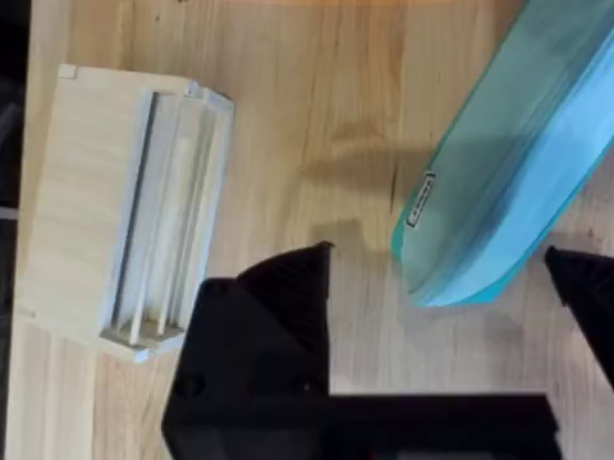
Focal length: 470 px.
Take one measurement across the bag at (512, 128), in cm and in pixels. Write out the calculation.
True size: about 7.7 cm
Edge pixels: (466, 100), (588, 175)
Size in pixels = sqrt((588 - 466)^2 + (175 - 100)^2) = 143 px
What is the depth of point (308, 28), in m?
0.34
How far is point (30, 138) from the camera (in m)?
0.40
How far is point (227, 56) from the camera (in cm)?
35.0
